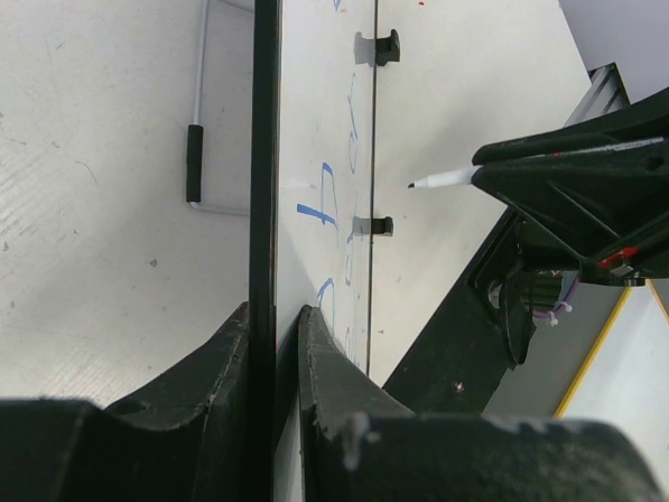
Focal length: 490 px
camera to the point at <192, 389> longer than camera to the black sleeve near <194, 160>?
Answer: No
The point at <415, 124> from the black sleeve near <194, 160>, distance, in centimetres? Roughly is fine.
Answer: 22 centimetres
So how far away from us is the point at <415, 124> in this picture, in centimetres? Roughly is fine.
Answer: 46 centimetres
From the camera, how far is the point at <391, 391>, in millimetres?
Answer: 444 millimetres
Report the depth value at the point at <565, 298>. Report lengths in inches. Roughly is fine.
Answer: 25 inches
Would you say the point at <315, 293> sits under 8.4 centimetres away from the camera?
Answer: No
